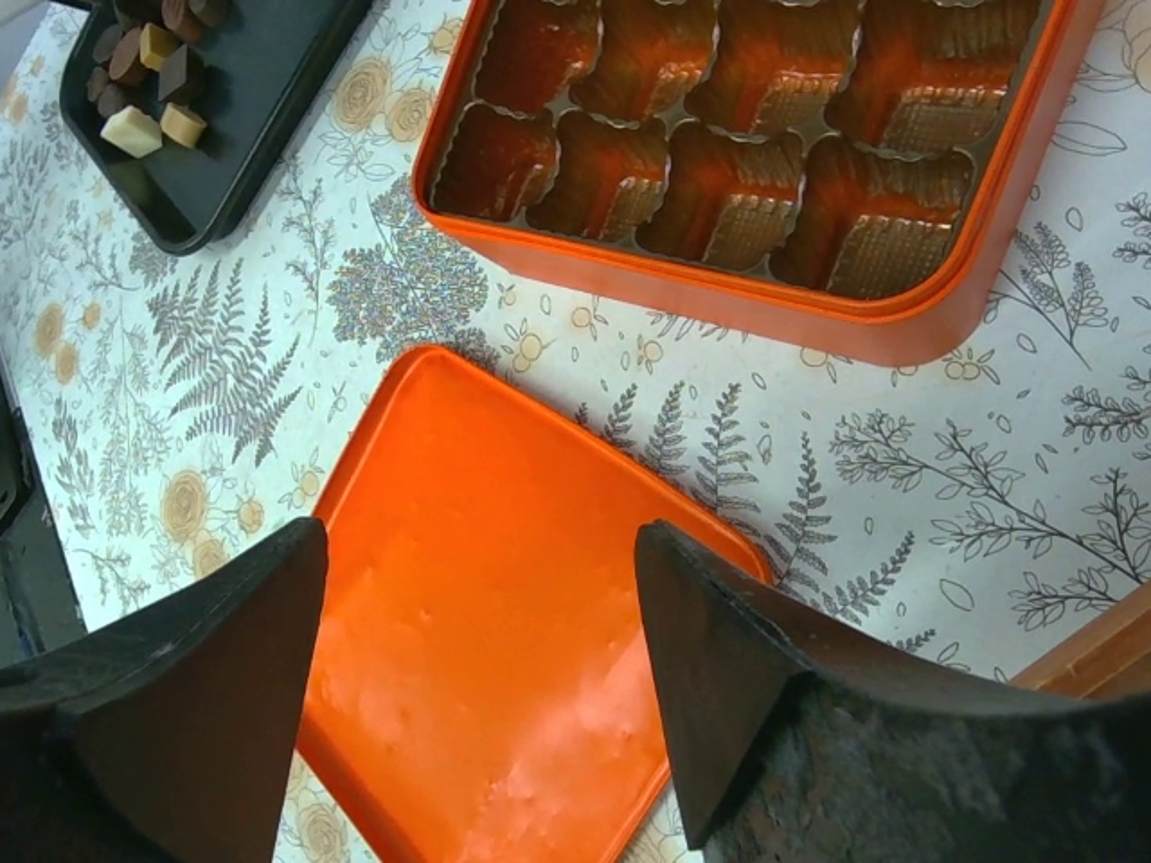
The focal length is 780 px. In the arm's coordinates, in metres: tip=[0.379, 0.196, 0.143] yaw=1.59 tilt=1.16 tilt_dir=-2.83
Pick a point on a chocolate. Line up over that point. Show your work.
Chocolate: at (182, 72)
Going straight down, the gripper lands at: (710, 560)
Gap right in the image ≈ -0.289 m
Gap up in the image ≈ 0.295 m
Image right, in the arm's axes = (cos(yaw), sin(yaw)) = (cos(1.59), sin(1.59)) = (-0.019, 1.000)
Image up, in the arm's axes = (-sin(yaw), cos(yaw)) = (-1.000, -0.019)
Move = gap right · image right + gap up · image up = -0.289 · (-0.019, 1.000) + 0.295 · (-1.000, -0.019) = (-0.290, -0.295) m
Target = tip + move = (0.379, 0.196) + (-0.290, -0.295) = (0.089, -0.099) m
Length of the move = √((-0.290)² + (-0.295)²) = 0.414 m
Lined up before the move (within 0.02 m)? 0.414 ≥ 0.02, so no
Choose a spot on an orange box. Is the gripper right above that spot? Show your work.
Orange box: at (923, 205)
Going straight down, the gripper lands at: (710, 560)
Gap right in the image ≈ 0.076 m
Gap up in the image ≈ 0.102 m
Image right, in the arm's axes = (cos(yaw), sin(yaw)) = (cos(1.59), sin(1.59)) = (-0.019, 1.000)
Image up, in the arm's axes = (-sin(yaw), cos(yaw)) = (-1.000, -0.019)
Move = gap right · image right + gap up · image up = 0.076 · (-0.019, 1.000) + 0.102 · (-1.000, -0.019) = (-0.103, 0.074) m
Target = tip + move = (0.379, 0.196) + (-0.103, 0.074) = (0.276, 0.270) m
Length of the move = √((-0.103)² + 0.074²) = 0.127 m
Lined up (within 0.02 m)? 0.127 ≥ 0.02, so no
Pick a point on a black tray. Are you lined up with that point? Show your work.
Black tray: at (187, 189)
Going straight down, the gripper lands at: (710, 560)
Gap right in the image ≈ -0.303 m
Gap up in the image ≈ 0.231 m
Image right, in the arm's axes = (cos(yaw), sin(yaw)) = (cos(1.59), sin(1.59)) = (-0.019, 1.000)
Image up, in the arm's axes = (-sin(yaw), cos(yaw)) = (-1.000, -0.019)
Move = gap right · image right + gap up · image up = -0.303 · (-0.019, 1.000) + 0.231 · (-1.000, -0.019) = (-0.225, -0.307) m
Target = tip + move = (0.379, 0.196) + (-0.225, -0.307) = (0.154, -0.111) m
Length of the move = √((-0.225)² + (-0.307)²) = 0.381 m
Lined up (within 0.02 m)? 0.381 ≥ 0.02, so no
